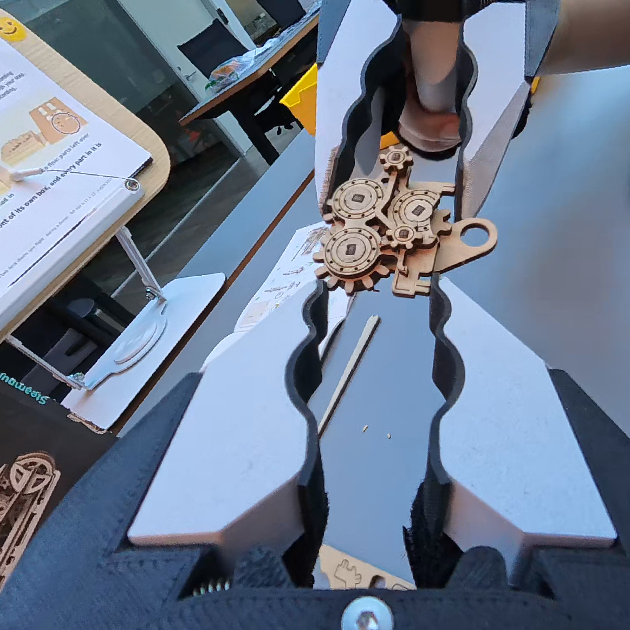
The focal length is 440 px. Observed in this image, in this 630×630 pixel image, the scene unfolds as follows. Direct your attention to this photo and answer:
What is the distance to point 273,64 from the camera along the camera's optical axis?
7.200ft

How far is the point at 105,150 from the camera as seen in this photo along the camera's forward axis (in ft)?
1.550

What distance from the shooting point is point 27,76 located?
0.461 m

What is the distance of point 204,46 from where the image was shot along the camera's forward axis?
2.954m

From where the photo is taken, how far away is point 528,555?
0.189 ft

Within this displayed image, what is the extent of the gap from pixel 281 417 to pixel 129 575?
0.032 m

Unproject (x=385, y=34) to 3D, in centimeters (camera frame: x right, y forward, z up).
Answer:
(3.2, 18.2, 11.7)

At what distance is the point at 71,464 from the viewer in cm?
35.1

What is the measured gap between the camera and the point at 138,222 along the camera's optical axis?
504.7 cm

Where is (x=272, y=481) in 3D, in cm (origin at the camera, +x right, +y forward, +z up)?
(-0.6, 7.2, -2.7)

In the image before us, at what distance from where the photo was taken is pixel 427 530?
186 millimetres

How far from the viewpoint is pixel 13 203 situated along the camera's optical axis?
0.430 m

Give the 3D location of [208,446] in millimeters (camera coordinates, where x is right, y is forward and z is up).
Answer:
(-17, 81, -23)
